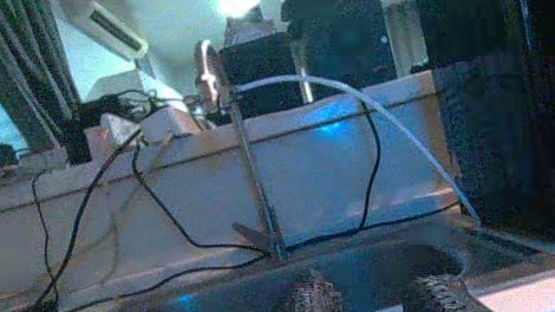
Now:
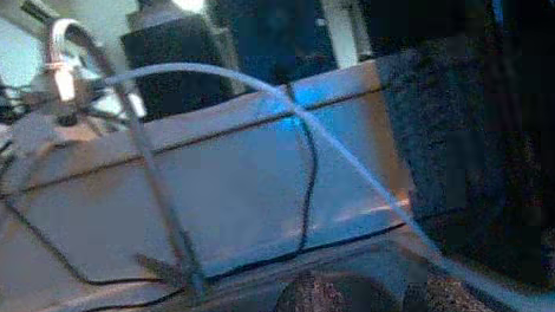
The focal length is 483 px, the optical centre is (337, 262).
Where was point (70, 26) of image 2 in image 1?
[208, 46]
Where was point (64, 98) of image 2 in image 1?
[213, 100]
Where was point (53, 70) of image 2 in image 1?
[206, 80]
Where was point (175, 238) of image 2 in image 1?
[263, 213]
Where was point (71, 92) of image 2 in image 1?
[215, 96]
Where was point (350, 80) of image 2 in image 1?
[410, 87]
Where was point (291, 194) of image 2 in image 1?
[357, 179]
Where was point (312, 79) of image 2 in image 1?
[379, 86]
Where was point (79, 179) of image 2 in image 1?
[191, 163]
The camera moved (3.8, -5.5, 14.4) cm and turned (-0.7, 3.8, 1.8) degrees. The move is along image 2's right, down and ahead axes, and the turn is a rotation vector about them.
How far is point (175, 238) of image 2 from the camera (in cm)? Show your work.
In image 1: (263, 213)
Lens distortion: small
Without the rotation = (263, 213) rotated by (0.7, -3.8, -1.8) degrees = (228, 209)
Shift in x = 228 - 175 = 53 px
Pixels from centre = 228 - 337 = -109 px
Depth = (focal length * move right - pixels from centre * move ahead) / shift = (483 * 3.8 - (-109) * 14.4) / 53 = (1835.4 - (-1569.6)) / 53 = 3405 / 53 = 64.2 cm
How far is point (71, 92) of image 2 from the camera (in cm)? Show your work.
In image 1: (215, 96)
Lens distortion: small
Without the rotation = (215, 96) rotated by (0.7, -3.8, -1.8) degrees = (174, 91)
Shift in x = 174 - 71 = 103 px
Pixels from centre = 174 - 337 = -163 px
Depth = (focal length * move right - pixels from centre * move ahead) / shift = (483 * 3.8 - (-163) * 14.4) / 103 = (1835.4 - (-2347.2)) / 103 = 4182.6 / 103 = 40.6 cm
